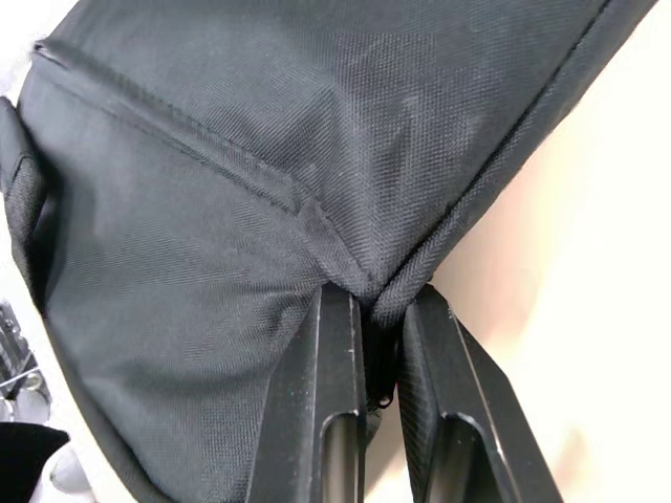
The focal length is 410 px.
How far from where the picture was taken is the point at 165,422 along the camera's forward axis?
0.115 metres

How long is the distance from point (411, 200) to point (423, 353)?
1.22 inches

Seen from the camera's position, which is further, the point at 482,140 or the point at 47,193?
the point at 47,193

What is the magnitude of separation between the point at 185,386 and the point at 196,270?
0.108ft

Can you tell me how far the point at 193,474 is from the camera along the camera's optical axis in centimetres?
10.4

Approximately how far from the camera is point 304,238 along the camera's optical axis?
0.099 metres

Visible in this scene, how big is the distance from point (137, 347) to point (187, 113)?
77mm

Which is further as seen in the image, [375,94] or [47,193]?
[47,193]

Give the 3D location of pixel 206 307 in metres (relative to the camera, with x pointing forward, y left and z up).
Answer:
(0.118, 0.037, -0.017)

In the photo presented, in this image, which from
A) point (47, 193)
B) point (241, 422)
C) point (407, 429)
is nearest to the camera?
point (407, 429)

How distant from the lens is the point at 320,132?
0.102 m

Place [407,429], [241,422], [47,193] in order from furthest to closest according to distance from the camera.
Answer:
1. [47,193]
2. [241,422]
3. [407,429]

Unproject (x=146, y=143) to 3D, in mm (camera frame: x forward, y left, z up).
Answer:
(147, 68, 38)

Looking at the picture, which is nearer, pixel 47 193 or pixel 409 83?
pixel 409 83

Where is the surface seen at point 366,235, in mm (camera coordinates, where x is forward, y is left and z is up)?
(86, -7, 3)

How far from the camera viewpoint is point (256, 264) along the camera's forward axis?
0.359 feet

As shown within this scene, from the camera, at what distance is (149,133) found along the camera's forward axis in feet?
0.477

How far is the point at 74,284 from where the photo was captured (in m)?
0.174

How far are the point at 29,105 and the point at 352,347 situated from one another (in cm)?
26.3

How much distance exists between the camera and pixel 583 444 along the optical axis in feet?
0.367

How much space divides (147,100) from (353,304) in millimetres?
119

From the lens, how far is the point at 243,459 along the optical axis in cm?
9.3

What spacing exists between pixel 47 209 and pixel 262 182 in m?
0.151
